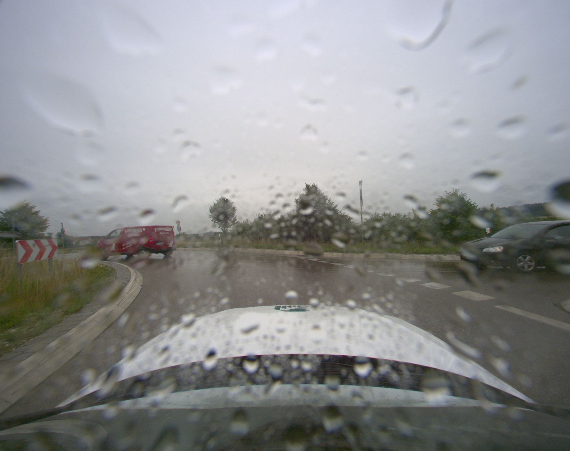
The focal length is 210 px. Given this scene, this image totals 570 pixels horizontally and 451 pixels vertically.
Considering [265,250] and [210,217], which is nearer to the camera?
[265,250]

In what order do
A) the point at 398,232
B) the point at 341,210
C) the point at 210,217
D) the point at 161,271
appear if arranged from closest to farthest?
the point at 161,271, the point at 398,232, the point at 341,210, the point at 210,217

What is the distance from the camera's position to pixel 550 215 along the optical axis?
58.3 ft

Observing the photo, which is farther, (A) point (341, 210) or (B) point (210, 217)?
(B) point (210, 217)

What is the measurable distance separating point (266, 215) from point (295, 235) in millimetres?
6155

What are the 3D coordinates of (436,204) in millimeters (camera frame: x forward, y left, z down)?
(16678, -11535, -1560)

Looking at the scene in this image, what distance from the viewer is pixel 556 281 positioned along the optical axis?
5132 mm

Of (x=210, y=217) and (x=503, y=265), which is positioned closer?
(x=503, y=265)

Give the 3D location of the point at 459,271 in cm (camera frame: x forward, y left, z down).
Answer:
(647, -516, 140)

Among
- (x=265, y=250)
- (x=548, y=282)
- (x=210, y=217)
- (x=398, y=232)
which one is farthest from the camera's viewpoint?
(x=210, y=217)

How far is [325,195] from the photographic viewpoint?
65.8 feet

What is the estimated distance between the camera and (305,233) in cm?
2105

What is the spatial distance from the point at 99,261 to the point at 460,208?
2122 centimetres

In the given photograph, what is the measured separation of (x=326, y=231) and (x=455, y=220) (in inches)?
368

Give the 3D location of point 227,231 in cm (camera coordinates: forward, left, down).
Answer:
(2751, 798, 97)

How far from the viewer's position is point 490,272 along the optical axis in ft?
20.3

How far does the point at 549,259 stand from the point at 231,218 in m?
25.5

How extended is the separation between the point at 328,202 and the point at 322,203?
1062 mm

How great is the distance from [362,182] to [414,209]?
61.1ft

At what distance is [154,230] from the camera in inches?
471

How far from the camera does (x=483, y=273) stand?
6158 millimetres

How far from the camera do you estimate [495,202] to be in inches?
907

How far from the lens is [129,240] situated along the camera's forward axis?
40.4 ft
